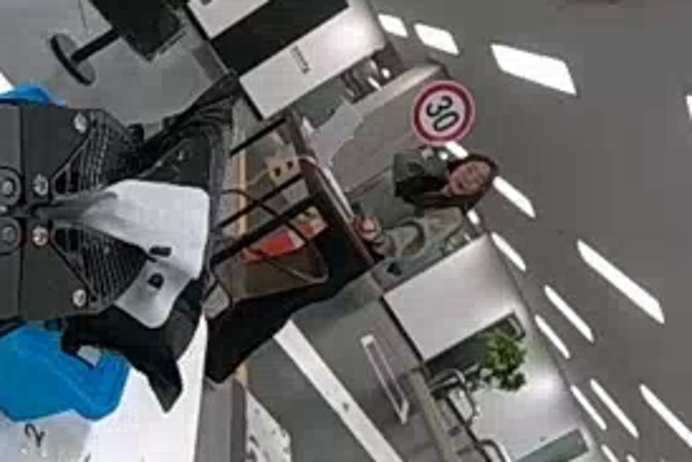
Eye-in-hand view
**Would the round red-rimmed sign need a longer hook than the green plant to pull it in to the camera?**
no

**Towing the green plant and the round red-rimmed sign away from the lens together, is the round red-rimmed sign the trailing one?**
yes

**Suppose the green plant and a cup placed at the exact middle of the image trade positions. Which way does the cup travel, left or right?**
right

